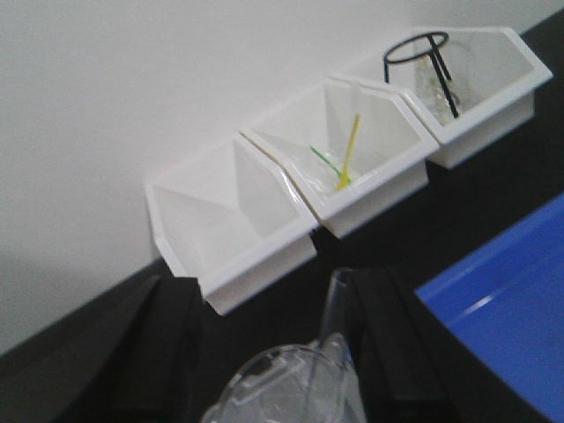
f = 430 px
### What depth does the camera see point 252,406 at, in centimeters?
Point 252,406 sits about 26.9 centimeters away.

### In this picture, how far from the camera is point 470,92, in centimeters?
Close to 61.4 centimeters.

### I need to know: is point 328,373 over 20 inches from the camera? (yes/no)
No.

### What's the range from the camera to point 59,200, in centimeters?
About 60.0 centimeters from the camera.

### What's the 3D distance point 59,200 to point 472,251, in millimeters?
Estimated: 519 millimeters.

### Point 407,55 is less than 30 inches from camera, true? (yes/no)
Yes.

